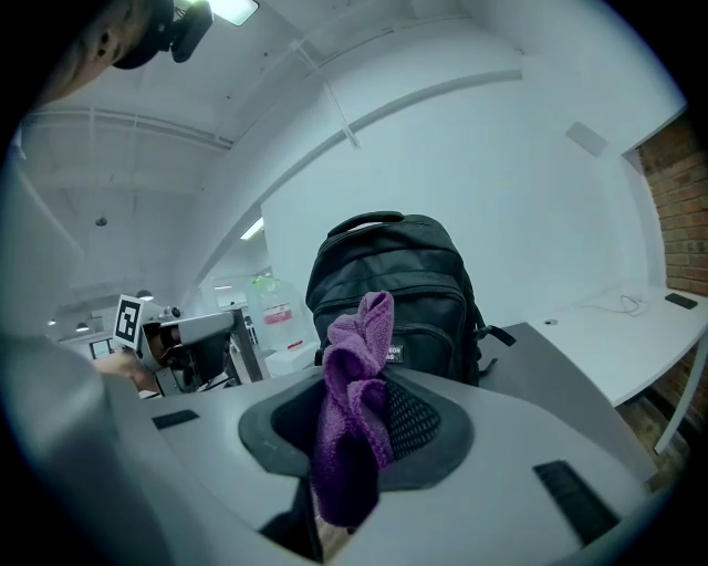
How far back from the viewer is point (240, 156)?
1414 millimetres

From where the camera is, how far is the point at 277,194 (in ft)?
4.03

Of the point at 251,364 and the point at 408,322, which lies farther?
the point at 251,364

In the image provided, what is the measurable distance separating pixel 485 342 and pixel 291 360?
997 mm

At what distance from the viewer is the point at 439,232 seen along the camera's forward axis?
224 mm

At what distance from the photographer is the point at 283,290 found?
3.379ft

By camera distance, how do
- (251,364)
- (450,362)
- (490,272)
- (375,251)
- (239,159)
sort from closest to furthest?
(450,362) < (375,251) < (490,272) < (239,159) < (251,364)

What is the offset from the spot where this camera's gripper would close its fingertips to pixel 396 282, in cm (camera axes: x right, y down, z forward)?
(6.3, -5.6, 13.3)

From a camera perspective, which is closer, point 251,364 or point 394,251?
point 394,251

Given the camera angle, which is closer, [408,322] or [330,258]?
[408,322]

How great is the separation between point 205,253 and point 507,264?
3.44 m

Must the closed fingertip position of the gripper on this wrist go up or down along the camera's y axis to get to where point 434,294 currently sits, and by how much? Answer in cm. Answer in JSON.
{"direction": "up", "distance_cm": 4.0}

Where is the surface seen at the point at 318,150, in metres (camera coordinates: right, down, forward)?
(-0.286, -0.947, 0.980)

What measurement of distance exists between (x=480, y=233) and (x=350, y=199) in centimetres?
73.7

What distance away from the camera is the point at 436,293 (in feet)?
0.67

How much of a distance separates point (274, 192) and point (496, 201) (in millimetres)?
1556

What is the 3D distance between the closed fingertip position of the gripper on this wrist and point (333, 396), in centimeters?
2.7

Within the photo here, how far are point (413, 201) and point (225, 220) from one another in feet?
6.90

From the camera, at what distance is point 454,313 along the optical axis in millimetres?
198

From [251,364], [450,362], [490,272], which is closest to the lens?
[450,362]

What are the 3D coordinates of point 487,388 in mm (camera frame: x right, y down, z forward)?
(378, 306, 368)

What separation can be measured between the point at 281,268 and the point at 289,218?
399 millimetres

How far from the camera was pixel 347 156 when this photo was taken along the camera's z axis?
2.991 feet

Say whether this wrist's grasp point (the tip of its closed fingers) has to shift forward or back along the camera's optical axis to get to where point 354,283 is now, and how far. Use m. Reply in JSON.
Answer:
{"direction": "forward", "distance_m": 0.168}

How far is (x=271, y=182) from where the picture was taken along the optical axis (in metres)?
1.19

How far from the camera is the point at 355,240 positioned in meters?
0.27

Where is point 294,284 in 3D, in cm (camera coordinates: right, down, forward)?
(-48.3, 0.3, 122.0)
